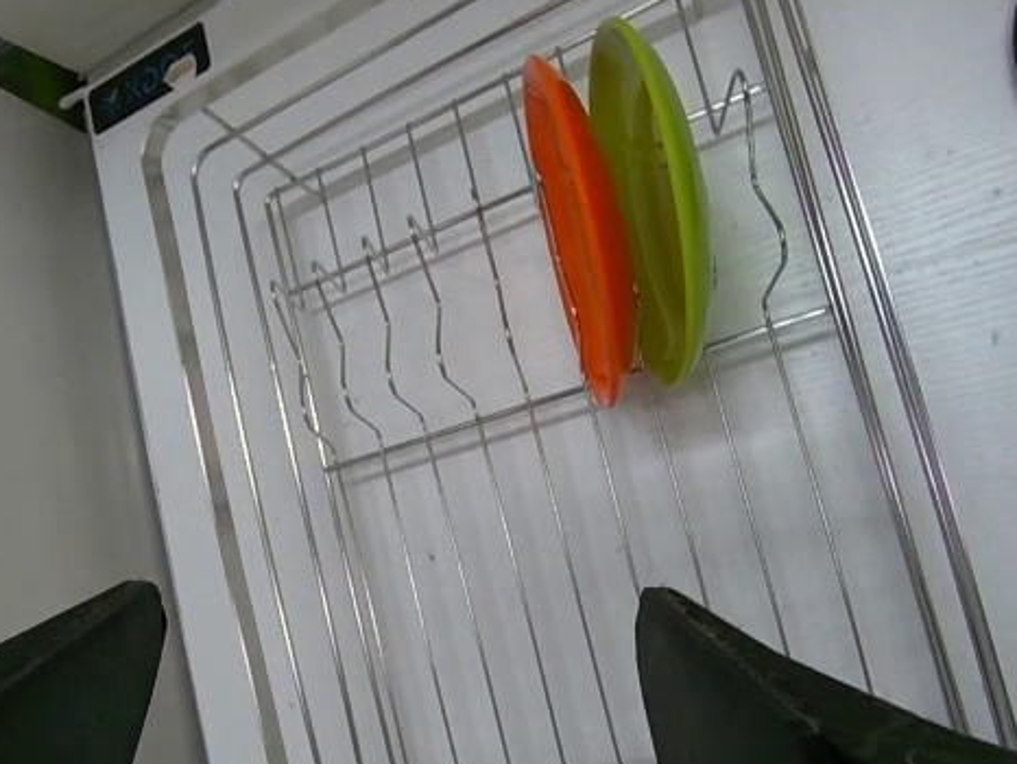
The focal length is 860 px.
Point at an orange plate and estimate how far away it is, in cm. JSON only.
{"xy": [588, 239], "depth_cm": 30.5}
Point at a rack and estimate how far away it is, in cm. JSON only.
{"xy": [468, 522], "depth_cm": 48.4}
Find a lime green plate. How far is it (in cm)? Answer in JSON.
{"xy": [638, 108], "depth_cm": 31.6}
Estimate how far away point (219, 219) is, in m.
0.56
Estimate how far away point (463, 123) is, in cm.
48.0
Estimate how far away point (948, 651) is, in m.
0.38
